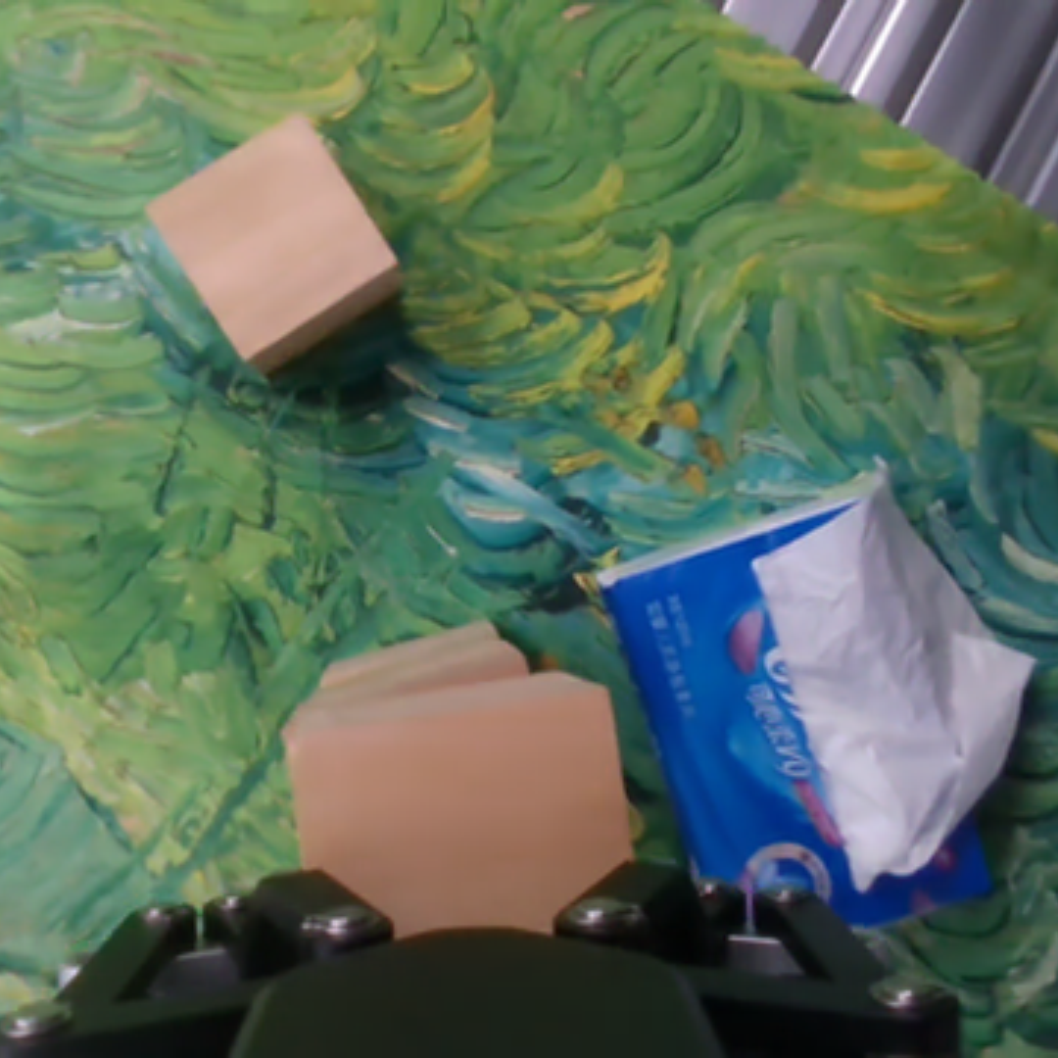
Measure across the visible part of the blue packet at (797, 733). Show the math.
True size ≈ 13.9 cm
Edge pixels: (732, 535), (859, 923)
Size in the image = √((859 − 732)² + (923 − 535)²) = 408 px
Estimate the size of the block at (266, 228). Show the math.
True size ≈ 6.5 cm
Edge pixels: (221, 157), (332, 330)
Size in the image = √((332 − 221)² + (330 − 157)²) = 206 px
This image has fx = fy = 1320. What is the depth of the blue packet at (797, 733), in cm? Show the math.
Depth = focal length × true size / size in the image = 1320 × 13.9 / 408 = 45.0 cm
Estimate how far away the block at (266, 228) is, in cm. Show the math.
Depth = focal length × true size / size in the image = 1320 × 6.5 / 206 = 41.7 cm
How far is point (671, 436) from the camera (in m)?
0.493
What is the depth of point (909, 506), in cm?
50.0
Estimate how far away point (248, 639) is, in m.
0.483
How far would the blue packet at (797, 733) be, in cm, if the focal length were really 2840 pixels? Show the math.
Depth = focal length × true size / size in the image = 2840 × 13.9 / 408 = 96.8 cm
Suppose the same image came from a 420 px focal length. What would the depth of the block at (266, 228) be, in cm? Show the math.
Depth = focal length × true size / size in the image = 420 × 6.5 / 206 = 13.3 cm
